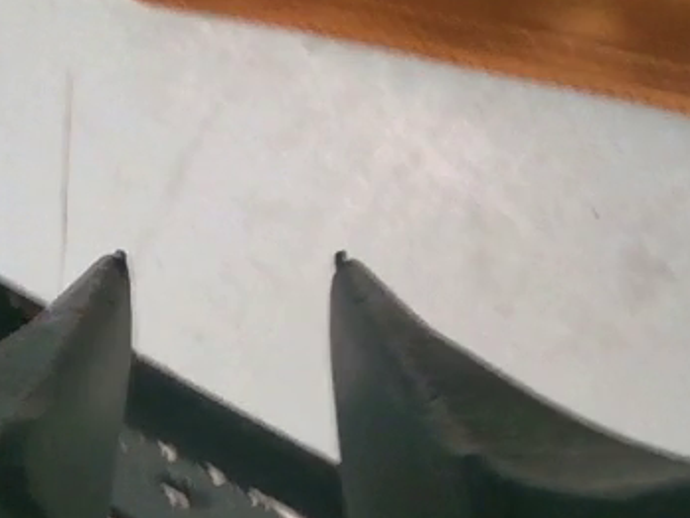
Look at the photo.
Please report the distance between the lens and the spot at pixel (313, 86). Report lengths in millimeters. 200 mm
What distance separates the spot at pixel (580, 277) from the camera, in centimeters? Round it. 22 cm
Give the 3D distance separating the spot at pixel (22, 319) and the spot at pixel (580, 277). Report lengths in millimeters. 161 mm
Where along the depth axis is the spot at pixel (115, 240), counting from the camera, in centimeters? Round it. 23 cm
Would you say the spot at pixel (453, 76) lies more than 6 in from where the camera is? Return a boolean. true
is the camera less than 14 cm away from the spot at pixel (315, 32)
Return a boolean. false
